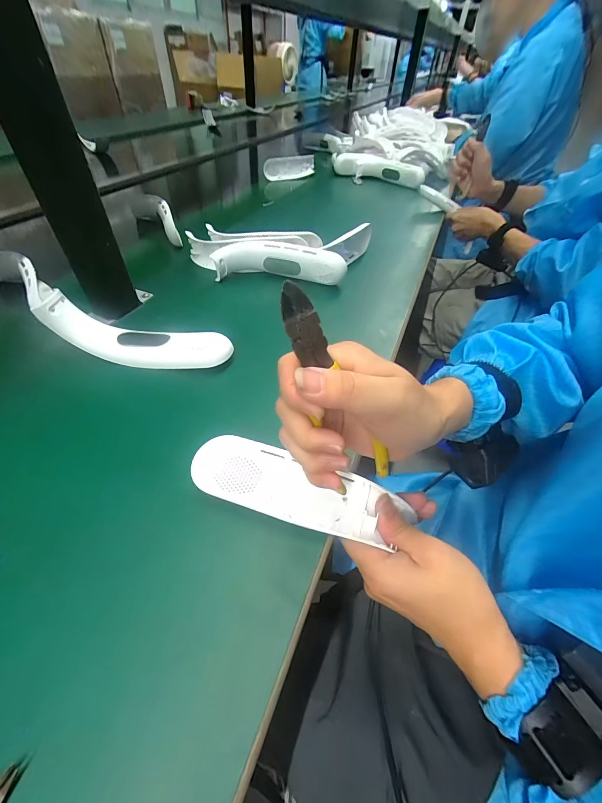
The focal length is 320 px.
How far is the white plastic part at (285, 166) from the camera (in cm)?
94.8
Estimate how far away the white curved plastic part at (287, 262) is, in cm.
49.8
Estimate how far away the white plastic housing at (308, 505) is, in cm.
25.7
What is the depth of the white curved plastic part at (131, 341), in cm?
35.6
